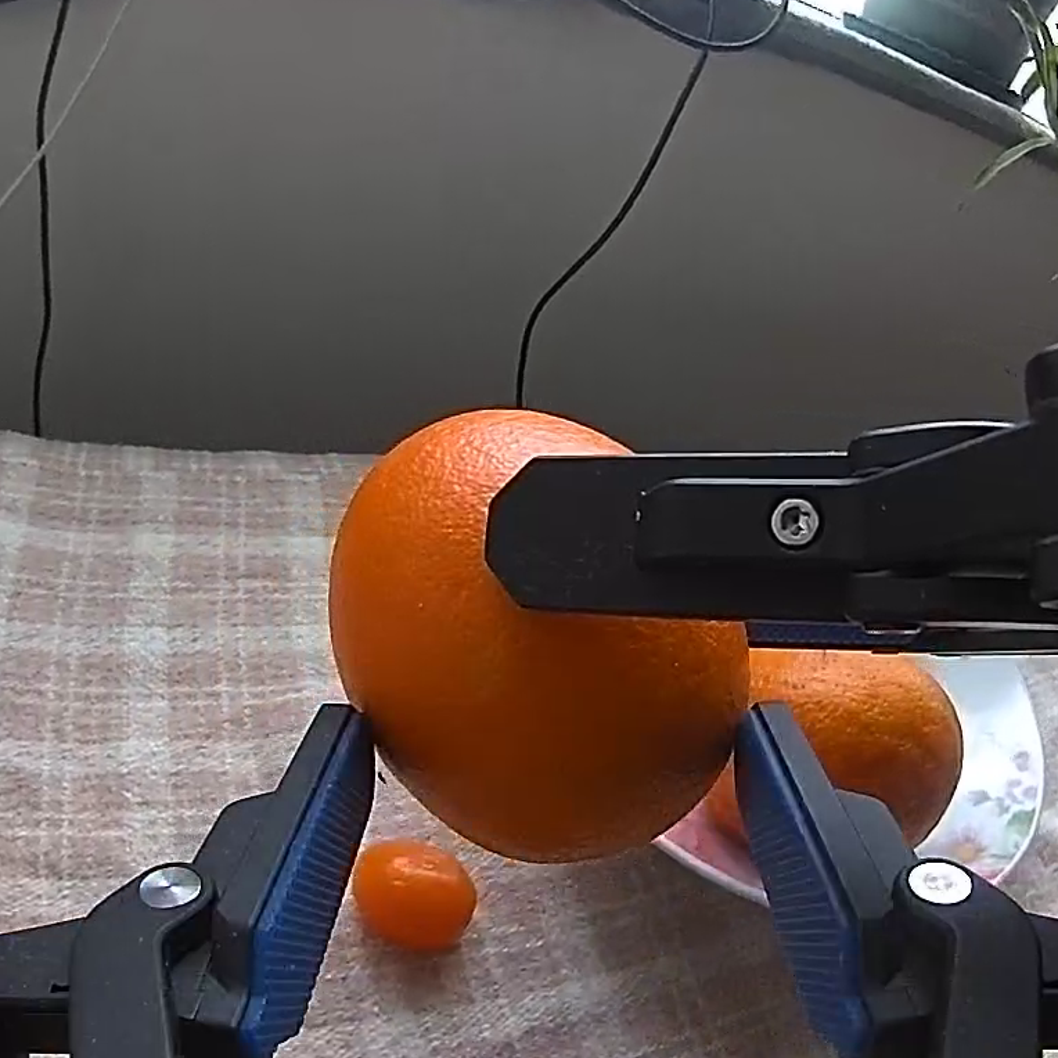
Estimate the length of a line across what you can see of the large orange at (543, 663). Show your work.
Real size ≈ 6.7 cm
Edges: (399, 445), (656, 834)
Size in the image = √((656 − 399)² + (834 − 445)²) = 466 px
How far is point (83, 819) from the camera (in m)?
0.170
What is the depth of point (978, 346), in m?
0.575
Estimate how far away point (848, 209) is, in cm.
46.0
